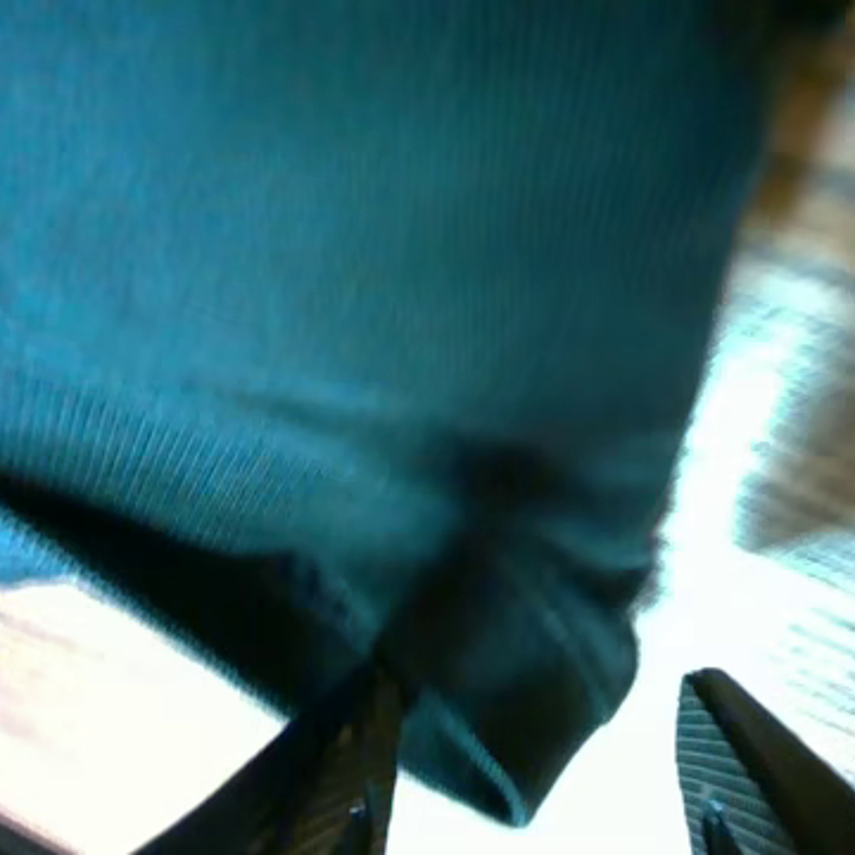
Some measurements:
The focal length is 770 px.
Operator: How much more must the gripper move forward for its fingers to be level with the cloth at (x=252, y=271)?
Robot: 0.024m
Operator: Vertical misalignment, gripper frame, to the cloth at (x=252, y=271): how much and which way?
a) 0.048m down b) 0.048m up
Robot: b) 0.048m up
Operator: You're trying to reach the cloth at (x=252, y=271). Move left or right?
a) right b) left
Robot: b) left
